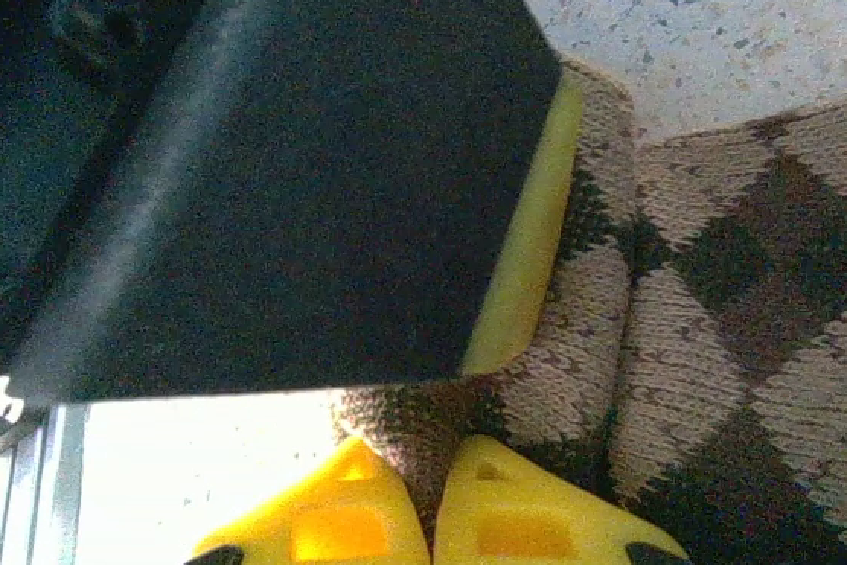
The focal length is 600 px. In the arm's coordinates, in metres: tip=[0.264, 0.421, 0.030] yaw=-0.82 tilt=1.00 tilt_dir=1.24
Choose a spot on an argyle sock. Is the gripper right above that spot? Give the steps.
Argyle sock: at (789, 282)
Spot straight below the gripper: (512, 480)
Error right in the image ≈ 0.051 m
Error up in the image ≈ 0.027 m
Image right, in the arm's axes = (cos(yaw), sin(yaw)) = (cos(-0.82), sin(-0.82)) = (0.682, -0.731)
Image up, in the arm's axes = (-sin(yaw), cos(yaw)) = (0.731, 0.682)
Move = error right × image right + error up × image up = 0.051 × (0.682, -0.731) + 0.027 × (0.731, 0.682) = (0.055, -0.019) m
Target = tip + move = (0.264, 0.421) + (0.055, -0.019) = (0.319, 0.402) m
Length of the move = √(0.055² + (-0.019)²) = 0.058 m
Lined up (within 0.02 m)? 0.058 ≥ 0.02, so no
